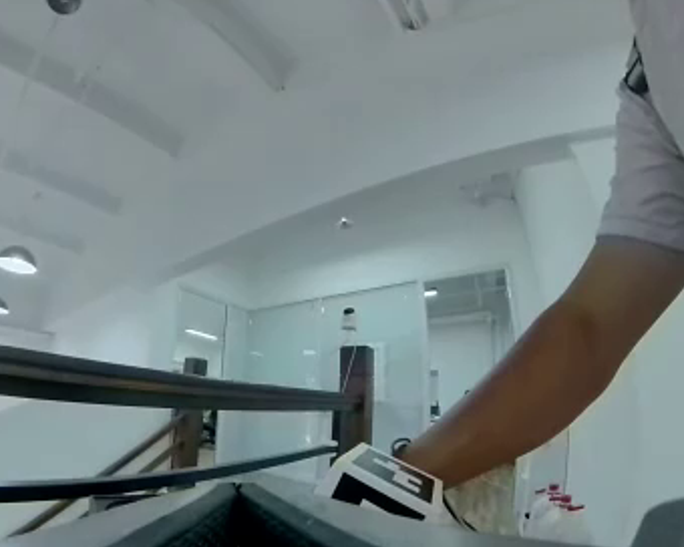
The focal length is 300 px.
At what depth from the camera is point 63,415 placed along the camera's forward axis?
1372 mm

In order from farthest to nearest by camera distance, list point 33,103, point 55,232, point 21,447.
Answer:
point 55,232 > point 33,103 > point 21,447

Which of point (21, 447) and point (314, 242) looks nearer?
point (21, 447)

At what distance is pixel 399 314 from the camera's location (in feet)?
14.000

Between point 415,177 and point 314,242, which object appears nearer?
point 415,177

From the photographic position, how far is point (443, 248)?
4295 mm

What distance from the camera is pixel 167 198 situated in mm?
3548

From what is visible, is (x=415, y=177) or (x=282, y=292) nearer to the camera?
(x=415, y=177)

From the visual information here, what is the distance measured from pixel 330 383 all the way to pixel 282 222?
2638 millimetres

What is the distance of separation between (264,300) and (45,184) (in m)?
4.048

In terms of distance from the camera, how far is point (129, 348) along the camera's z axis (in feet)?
10.839

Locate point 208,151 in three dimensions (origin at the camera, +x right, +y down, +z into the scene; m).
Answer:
(-1.501, -1.533, 3.402)

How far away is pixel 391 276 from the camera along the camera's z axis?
14.574 ft

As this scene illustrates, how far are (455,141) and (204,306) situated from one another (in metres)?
4.193

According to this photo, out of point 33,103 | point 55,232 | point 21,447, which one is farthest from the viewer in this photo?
point 55,232

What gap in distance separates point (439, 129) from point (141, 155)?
3.684 meters

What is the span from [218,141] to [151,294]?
2.118 m

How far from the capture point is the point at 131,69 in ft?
8.383

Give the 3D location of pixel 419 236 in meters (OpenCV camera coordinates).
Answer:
(1.074, -0.522, 4.475)

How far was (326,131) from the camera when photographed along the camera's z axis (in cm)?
263.1

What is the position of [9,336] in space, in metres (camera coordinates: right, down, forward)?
(-7.723, 1.119, 4.269)

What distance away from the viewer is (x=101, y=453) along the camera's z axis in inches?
60.45

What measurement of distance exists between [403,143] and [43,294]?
802.3cm
